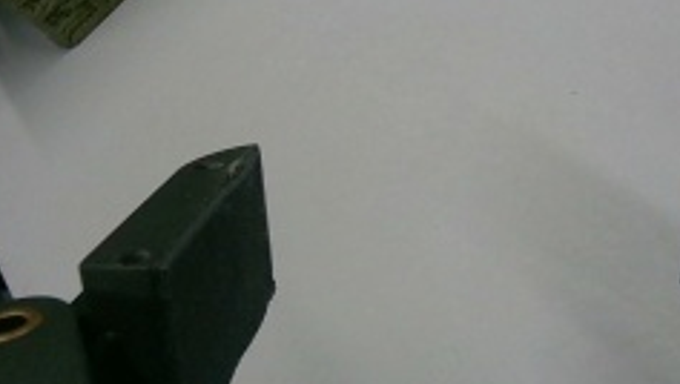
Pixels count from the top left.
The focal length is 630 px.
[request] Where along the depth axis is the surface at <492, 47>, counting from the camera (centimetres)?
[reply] Around 21.4cm
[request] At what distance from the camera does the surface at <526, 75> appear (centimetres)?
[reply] Around 20.1cm
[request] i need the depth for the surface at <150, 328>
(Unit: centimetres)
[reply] Around 7.4cm
